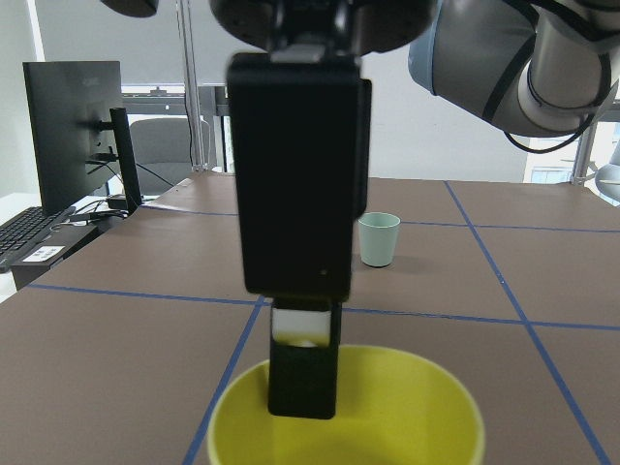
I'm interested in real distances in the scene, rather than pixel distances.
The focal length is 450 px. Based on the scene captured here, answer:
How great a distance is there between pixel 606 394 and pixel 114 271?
758 mm

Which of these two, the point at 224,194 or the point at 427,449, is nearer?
the point at 427,449

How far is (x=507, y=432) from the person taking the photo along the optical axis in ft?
1.531

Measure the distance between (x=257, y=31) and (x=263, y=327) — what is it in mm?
524

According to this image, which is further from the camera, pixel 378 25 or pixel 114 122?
pixel 114 122

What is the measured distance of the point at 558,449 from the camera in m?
0.446

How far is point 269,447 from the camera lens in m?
0.164

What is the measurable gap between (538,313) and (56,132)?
1005 mm

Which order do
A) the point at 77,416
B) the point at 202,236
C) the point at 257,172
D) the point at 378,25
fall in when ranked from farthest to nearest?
1. the point at 202,236
2. the point at 77,416
3. the point at 378,25
4. the point at 257,172

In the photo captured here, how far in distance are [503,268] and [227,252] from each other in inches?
20.46

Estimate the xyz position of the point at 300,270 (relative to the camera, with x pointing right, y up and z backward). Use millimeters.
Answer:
(-2, -9, -115)

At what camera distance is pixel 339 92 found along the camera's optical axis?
0.092 meters

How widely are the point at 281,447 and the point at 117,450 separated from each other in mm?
353

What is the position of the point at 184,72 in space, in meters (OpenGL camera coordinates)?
(-0.376, 0.486, -1.346)

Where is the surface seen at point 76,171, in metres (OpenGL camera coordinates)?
(-0.559, 0.149, -1.072)

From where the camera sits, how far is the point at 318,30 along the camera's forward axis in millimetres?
115

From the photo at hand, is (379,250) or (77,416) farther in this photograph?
(379,250)

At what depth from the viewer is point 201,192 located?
1245 mm

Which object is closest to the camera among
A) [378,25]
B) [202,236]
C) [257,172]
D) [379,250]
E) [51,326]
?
[257,172]

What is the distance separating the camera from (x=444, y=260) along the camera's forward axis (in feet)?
2.809

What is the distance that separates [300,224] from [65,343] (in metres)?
0.612

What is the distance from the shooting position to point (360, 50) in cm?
14.8

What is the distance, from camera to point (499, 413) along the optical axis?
1.616ft
